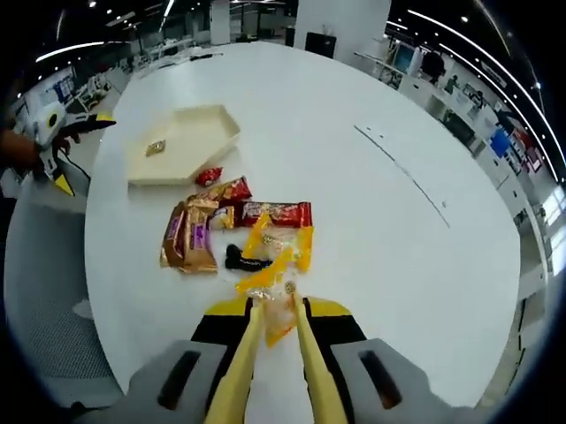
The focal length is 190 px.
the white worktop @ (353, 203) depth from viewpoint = 25 cm.
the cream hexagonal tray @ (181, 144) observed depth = 28 cm.
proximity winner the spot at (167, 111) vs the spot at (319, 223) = The spot at (319, 223).
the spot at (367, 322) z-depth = 17 cm.
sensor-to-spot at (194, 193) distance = 24 cm.
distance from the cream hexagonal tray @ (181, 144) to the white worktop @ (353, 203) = 30 cm.
